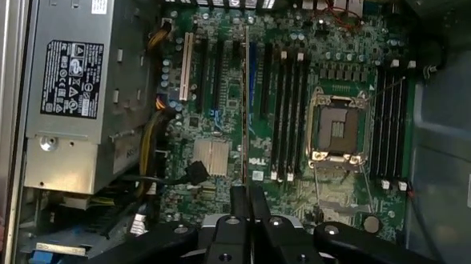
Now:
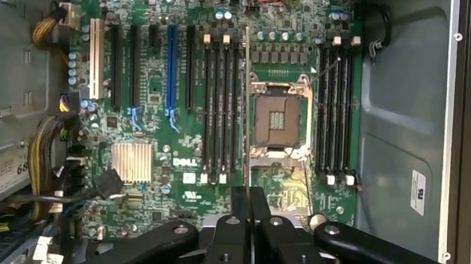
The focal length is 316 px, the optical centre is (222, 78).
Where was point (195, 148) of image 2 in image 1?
[264, 149]
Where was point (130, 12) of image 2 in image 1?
[216, 29]
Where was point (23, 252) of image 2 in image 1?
[124, 225]
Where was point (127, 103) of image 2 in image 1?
[209, 106]
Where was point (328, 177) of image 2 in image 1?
[383, 182]
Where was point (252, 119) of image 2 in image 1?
[316, 127]
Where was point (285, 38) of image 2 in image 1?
[349, 59]
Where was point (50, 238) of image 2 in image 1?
[144, 216]
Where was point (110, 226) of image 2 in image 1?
[184, 213]
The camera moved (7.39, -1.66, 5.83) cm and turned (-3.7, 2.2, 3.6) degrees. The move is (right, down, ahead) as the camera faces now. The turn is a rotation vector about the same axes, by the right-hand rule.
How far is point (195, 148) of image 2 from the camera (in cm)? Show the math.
Match in image 1: (264, 149)
Lens distortion: small
Corrected for the turn = (264, 149) rotated by (3.7, -2.2, -3.6) degrees = (255, 125)
Disparity in x = 255 - 195 = 60 px
Pixels from centre = 255 - 222 = 33 px
Depth = (focal length * move right - pixels from centre * move ahead) / disparity = (316 * 7.39 - 33 * 5.83) / 60 = (2335.24 - 192.39) / 60 = 2142.85 / 60 = 35.7 cm
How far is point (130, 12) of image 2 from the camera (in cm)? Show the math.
Match in image 1: (216, 29)
Lens distortion: small
Corrected for the turn = (216, 29) rotated by (3.7, -2.2, -3.6) degrees = (200, 9)
Disparity in x = 200 - 130 = 70 px
Pixels from centre = 200 - 222 = -22 px
Depth = (focal length * move right - pixels from centre * move ahead) / disparity = (316 * 7.39 - (-22) * 5.83) / 70 = (2335.24 - (-128.26)) / 70 = 2463.5 / 70 = 35.2 cm
